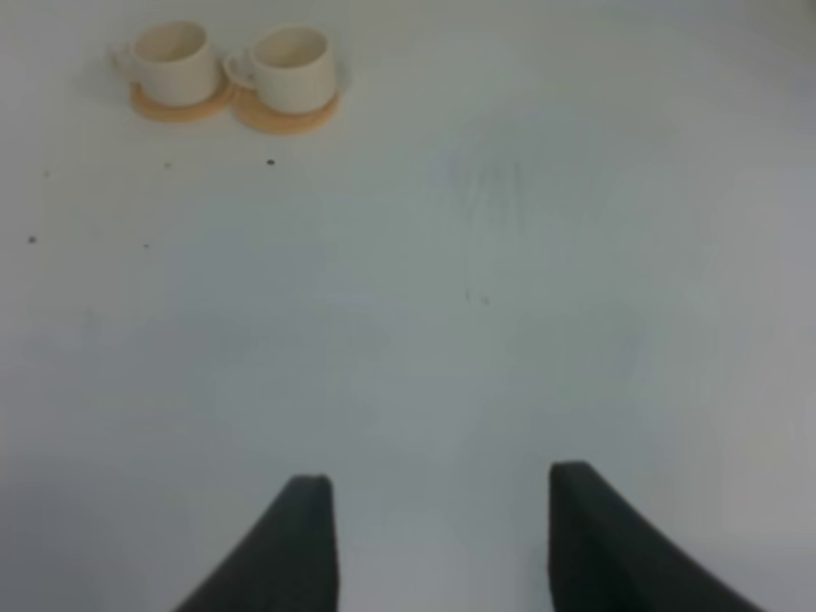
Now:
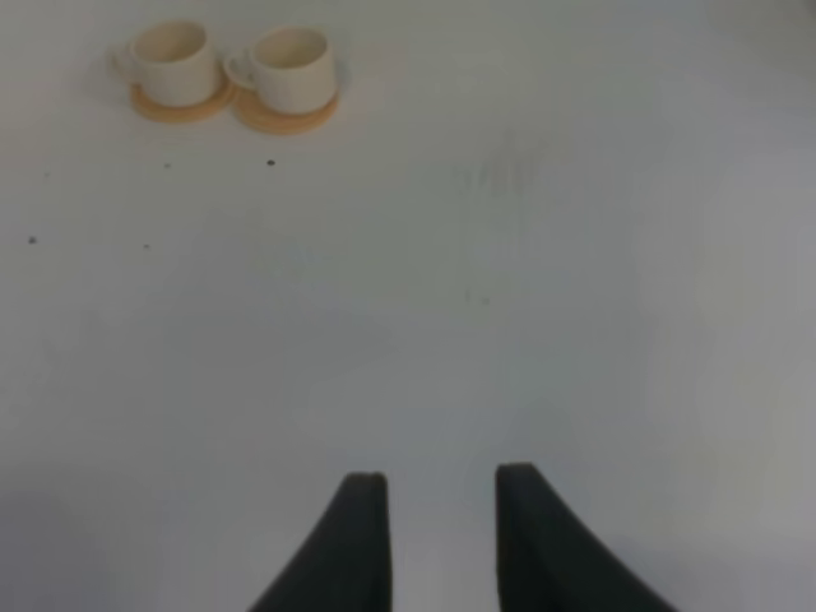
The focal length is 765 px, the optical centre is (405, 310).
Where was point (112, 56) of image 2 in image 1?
[112, 56]
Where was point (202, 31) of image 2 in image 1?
[201, 30]
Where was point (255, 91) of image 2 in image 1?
[255, 90]
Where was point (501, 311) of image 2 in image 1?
[501, 312]
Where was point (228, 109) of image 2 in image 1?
[228, 108]
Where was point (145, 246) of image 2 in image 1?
[144, 246]
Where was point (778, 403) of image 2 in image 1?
[779, 405]
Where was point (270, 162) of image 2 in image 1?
[270, 162]
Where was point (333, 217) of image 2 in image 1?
[332, 217]
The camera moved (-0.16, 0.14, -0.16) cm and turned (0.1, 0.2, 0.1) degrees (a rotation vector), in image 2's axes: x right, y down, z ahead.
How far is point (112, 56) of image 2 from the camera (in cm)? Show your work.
Same point in image 1: (112, 56)
Lens distortion: small
With the camera's turn undone = (112, 56) rotated by (-0.1, -0.2, -0.1) degrees = (109, 58)
Disparity in x = 109 − 112 = -3 px, too small to triangulate
Depth ≈ 58.0 cm
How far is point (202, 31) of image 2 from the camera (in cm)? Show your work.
Same point in image 1: (201, 30)
Lens distortion: small
With the camera's turn undone = (201, 30) rotated by (-0.1, -0.2, -0.1) degrees = (198, 32)
Disparity in x = 198 − 202 = -4 px, too small to triangulate
Depth ≈ 52.7 cm
